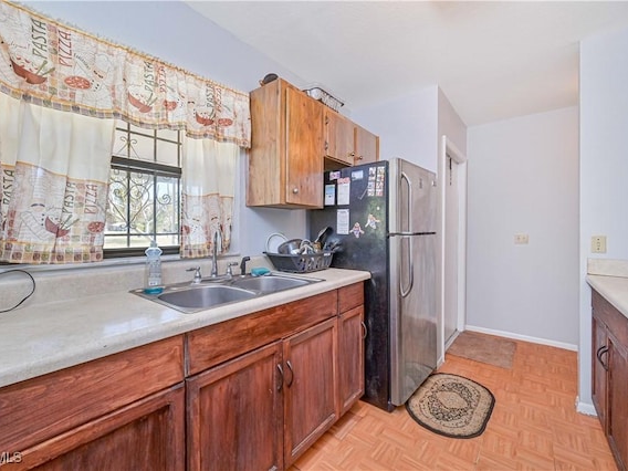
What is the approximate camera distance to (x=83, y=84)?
1.24 m

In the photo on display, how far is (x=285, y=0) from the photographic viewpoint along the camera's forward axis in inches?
65.0

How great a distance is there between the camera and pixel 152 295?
1296 millimetres

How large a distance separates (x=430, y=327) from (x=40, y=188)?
2542 mm

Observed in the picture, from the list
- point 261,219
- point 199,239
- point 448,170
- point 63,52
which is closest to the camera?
point 63,52

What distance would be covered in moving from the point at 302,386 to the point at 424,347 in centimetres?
119

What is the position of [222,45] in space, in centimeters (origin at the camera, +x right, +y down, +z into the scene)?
(-58, -120, 187)

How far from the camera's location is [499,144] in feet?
11.4

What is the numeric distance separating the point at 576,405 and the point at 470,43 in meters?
2.51

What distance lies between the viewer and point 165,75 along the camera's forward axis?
1.52 metres

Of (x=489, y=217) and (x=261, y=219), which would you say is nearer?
(x=261, y=219)

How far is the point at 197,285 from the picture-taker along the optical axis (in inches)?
61.2

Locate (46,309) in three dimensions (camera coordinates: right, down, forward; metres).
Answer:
(-1.00, 0.27, 1.07)

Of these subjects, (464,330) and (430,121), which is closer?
(430,121)

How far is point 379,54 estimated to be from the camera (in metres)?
2.19

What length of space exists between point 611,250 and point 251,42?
2.70m

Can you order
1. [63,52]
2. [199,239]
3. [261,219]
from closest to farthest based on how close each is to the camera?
[63,52] < [199,239] < [261,219]

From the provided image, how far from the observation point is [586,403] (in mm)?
2022

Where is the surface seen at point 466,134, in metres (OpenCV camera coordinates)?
(1.80, -1.20, 3.65)

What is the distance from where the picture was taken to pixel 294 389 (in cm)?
142

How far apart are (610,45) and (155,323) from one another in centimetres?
300

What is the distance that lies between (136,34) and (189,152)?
597 millimetres

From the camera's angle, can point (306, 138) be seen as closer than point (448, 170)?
Yes
